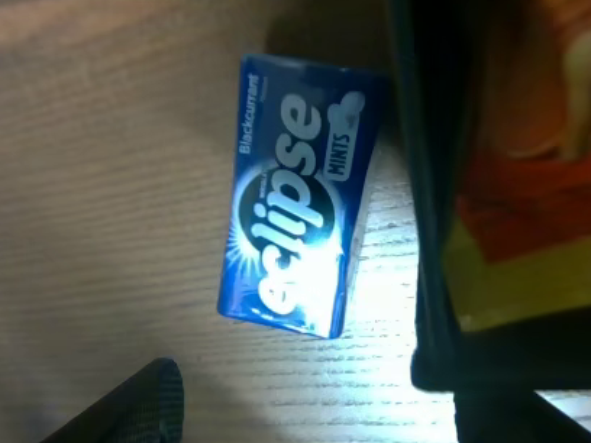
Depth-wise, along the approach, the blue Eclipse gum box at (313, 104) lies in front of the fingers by 4.8 cm.
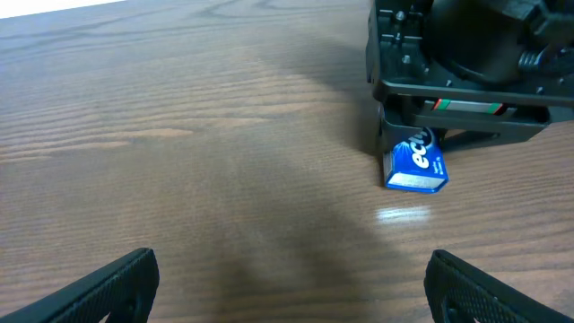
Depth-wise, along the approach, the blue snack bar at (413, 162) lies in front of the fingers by 11.2 cm.
